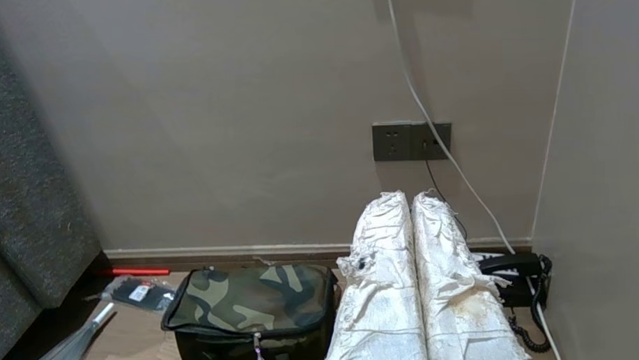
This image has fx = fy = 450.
What's the distance to the camouflage lid from the camera position in inches? Use a full sentence. The camouflage lid lies at roughly 35.4 in from the camera.
how long the camouflage lid in real life
(Unit: inches) Use a full sentence. The maximum extent of the camouflage lid is roughly 12.0 in.
